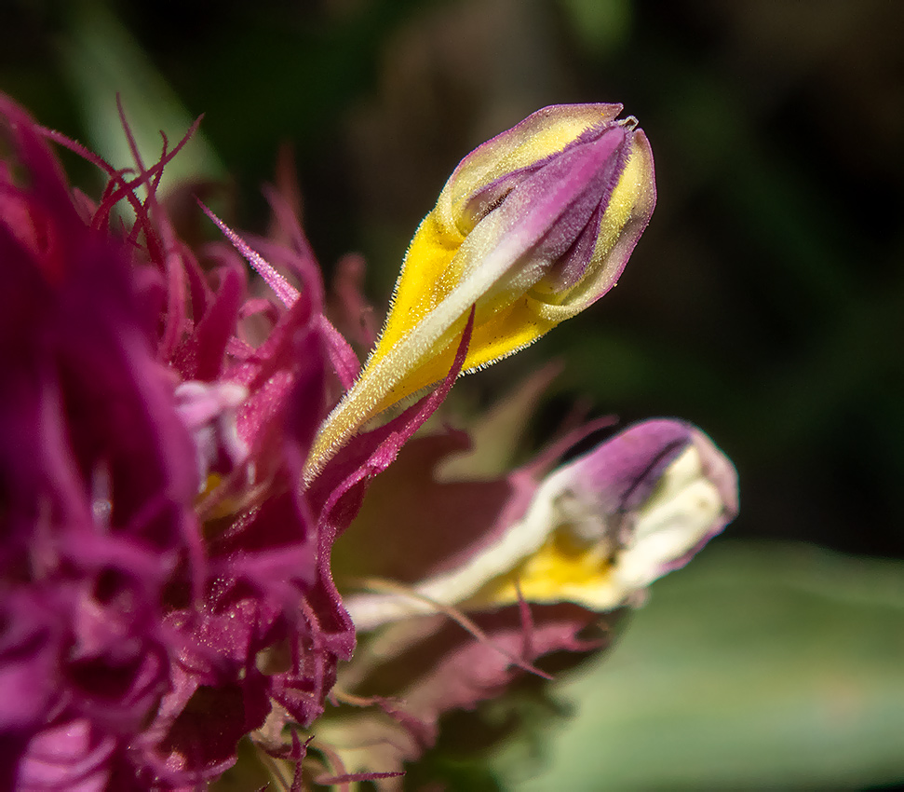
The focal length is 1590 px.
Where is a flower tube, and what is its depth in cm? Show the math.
Position in the image: (588, 531)
Opposite edges: (359, 629), (731, 467)
Apparent size = √((731 − 359)² + (629 − 467)²) = 406 px
Real size ≈ 1.7 cm
Distance from the camera = focal length × real size ÷ apparent size = 1590 × 1.7 ÷ 406 = 6.7 cm
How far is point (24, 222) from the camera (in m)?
0.06
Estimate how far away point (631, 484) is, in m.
0.07
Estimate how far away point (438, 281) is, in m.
0.06
